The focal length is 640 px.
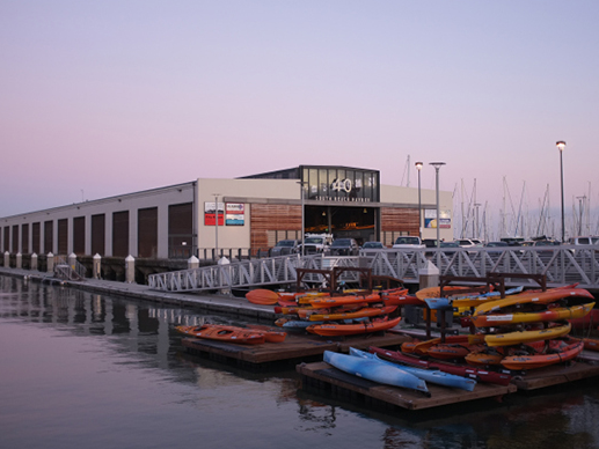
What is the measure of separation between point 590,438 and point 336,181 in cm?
5289

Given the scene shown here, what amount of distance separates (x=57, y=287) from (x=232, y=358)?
41788 mm

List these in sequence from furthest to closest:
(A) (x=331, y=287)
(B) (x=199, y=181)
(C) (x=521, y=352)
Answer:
1. (B) (x=199, y=181)
2. (A) (x=331, y=287)
3. (C) (x=521, y=352)

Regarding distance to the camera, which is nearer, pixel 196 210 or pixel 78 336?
pixel 78 336

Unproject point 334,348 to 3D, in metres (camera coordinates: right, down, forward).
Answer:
(1.11, 3.96, 20.21)

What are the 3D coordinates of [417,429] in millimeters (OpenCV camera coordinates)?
(2451, 4264, 13139)

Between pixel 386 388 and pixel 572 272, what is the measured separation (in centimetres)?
1319

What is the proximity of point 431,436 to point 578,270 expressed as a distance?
1173cm

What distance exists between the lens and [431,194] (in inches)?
2812

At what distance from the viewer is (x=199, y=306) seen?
36520 mm

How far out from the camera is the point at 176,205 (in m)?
60.4

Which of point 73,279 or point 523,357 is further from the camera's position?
point 73,279

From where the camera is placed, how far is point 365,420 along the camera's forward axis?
45.3 ft

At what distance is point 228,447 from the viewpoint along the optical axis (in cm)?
1223

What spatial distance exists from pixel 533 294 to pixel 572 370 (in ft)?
6.89

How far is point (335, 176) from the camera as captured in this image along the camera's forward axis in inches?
2553

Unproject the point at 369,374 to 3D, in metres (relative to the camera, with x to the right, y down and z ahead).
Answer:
(1.67, 3.60, 15.22)

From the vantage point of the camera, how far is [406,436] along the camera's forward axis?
500 inches

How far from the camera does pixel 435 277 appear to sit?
1021 inches

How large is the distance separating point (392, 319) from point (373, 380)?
7.90 meters

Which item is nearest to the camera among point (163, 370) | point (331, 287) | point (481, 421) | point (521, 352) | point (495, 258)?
point (481, 421)

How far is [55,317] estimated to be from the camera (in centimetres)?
3481
